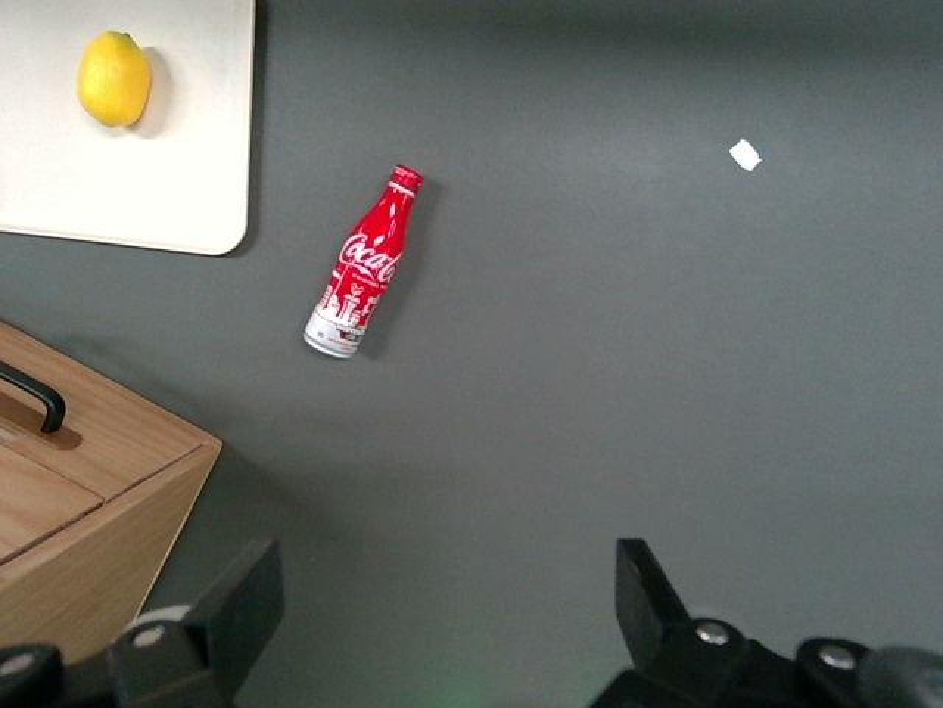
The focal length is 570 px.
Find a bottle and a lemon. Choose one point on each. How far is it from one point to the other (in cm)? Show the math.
Bottle: pixel (369, 258), depth ≈ 51.5 cm
Lemon: pixel (112, 87), depth ≈ 49.9 cm
Offset in the image plane ≈ 27.1 cm
Depth offset = 51.5 - 49.9 = 1.6 cm
Distance = √(offset in the image plane² + depth offset²) = √(27.1² + 1.6²) = 27.1 cm
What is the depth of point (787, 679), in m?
0.09
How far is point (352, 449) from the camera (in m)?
0.60
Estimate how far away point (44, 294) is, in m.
0.58
